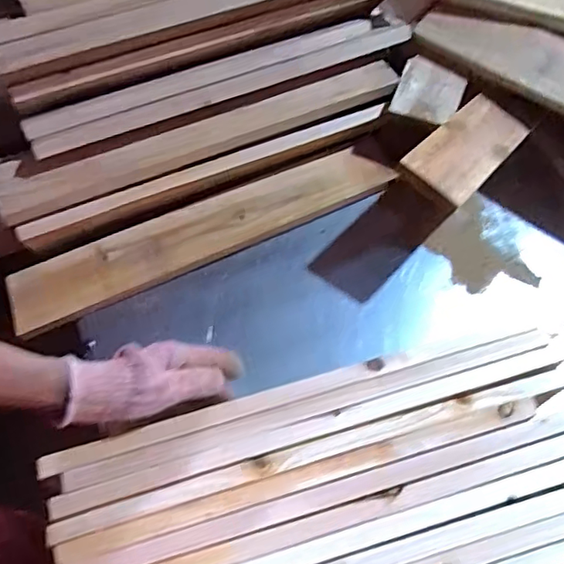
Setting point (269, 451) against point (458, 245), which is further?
point (458, 245)

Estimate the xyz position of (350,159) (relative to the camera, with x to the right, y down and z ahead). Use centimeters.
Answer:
(9.0, -16.0, 72.3)

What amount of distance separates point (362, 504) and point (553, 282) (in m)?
0.383

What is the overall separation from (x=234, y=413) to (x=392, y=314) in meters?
0.236

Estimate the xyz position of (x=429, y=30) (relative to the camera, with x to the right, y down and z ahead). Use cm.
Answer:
(18.7, -31.8, 70.0)

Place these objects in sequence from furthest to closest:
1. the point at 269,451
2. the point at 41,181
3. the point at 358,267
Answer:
the point at 358,267
the point at 41,181
the point at 269,451

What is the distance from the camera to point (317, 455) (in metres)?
0.495

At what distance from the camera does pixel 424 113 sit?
687 millimetres

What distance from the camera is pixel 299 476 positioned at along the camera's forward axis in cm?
48.6

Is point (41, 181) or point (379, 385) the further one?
point (41, 181)

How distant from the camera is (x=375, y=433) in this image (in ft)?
1.657

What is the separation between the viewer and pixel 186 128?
2.131 ft

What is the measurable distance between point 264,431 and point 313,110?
398 millimetres

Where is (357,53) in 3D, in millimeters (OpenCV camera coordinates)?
(96, -290, 704)

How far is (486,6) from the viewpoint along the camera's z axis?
2.274 feet

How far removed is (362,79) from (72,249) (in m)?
0.413

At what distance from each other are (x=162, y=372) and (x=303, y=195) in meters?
0.309

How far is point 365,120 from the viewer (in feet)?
2.318

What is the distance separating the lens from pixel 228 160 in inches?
26.07

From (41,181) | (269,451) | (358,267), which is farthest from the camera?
(358,267)

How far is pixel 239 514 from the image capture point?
471 millimetres

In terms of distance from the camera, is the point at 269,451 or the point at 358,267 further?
the point at 358,267

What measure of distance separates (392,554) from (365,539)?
2.4cm
